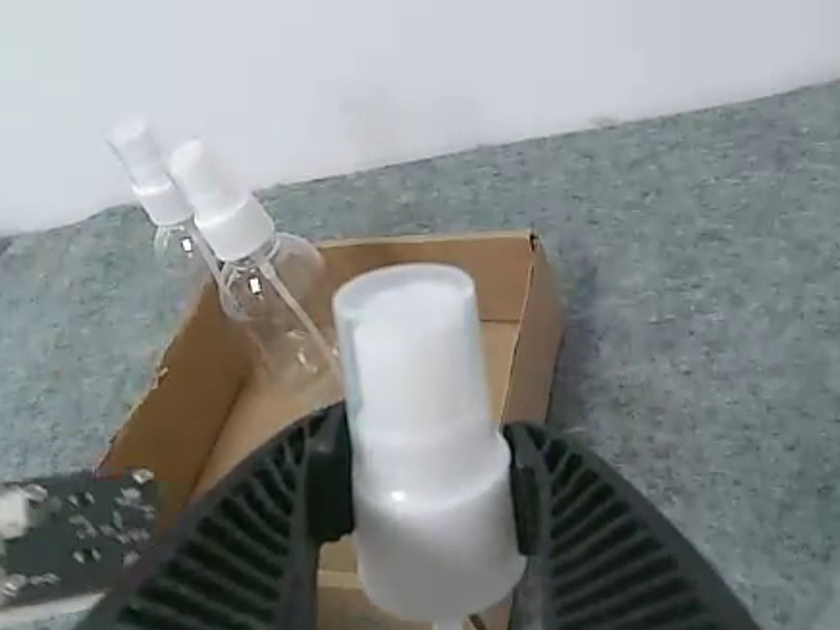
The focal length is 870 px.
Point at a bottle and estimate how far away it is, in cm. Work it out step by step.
Pixel: (272, 284)
Opposite edges: (221, 286), (314, 250)
Size in the image = sqrt((314 - 221)**2 + (286 - 250)**2) = 100 px
Real size ~ 4.8 cm
Distance = focal length * real size / size in the image = 870 * 4.8 / 100 = 41.8 cm
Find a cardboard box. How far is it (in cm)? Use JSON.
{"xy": [207, 411], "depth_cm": 45.7}
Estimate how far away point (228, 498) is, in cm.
10.7
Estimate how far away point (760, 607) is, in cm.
33.4
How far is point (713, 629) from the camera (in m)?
0.087
